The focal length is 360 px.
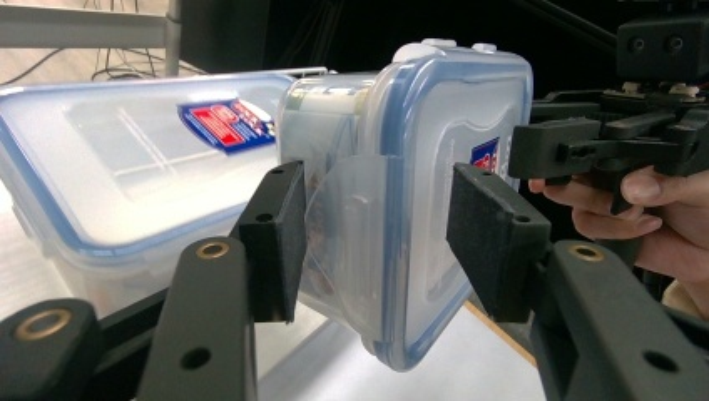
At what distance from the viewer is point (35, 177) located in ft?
0.472

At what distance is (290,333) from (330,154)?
0.342 m

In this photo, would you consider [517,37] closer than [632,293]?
No

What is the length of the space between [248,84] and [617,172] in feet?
0.769

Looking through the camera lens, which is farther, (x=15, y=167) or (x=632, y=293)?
(x=15, y=167)

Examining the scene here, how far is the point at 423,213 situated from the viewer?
4.72 inches

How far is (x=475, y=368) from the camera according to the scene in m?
0.482

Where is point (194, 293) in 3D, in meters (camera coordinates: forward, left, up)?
(0.062, 0.027, -0.016)

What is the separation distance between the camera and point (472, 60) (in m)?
0.129

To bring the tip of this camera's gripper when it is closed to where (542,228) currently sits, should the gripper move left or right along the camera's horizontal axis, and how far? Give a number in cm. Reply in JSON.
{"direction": "right", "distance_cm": 3.6}

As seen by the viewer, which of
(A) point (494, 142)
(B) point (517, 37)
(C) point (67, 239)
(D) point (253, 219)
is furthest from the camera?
(B) point (517, 37)

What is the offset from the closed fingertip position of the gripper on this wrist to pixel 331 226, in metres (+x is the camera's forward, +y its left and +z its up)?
(0.013, 0.012, -0.013)

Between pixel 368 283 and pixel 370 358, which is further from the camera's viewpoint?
pixel 370 358

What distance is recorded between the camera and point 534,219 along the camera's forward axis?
7.9 cm

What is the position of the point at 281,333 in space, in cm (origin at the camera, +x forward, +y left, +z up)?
(40.4, 8.1, -14.8)

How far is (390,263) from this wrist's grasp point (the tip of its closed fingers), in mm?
24

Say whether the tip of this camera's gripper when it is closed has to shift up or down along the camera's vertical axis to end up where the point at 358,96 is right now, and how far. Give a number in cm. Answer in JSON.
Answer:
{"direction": "up", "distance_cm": 2.6}

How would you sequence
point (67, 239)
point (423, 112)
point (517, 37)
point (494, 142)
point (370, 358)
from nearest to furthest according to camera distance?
point (423, 112) < point (67, 239) < point (494, 142) < point (370, 358) < point (517, 37)

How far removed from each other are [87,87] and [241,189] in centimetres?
10.7

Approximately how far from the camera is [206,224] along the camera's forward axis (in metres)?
0.154

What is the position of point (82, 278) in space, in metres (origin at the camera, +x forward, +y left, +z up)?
(0.136, 0.103, -0.029)

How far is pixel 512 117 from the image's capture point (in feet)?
0.579

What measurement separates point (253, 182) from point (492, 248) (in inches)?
5.01

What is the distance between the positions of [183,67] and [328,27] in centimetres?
91.8

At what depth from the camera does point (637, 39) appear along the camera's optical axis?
0.640 feet

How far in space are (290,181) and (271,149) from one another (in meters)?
0.115

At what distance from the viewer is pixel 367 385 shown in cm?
41.1
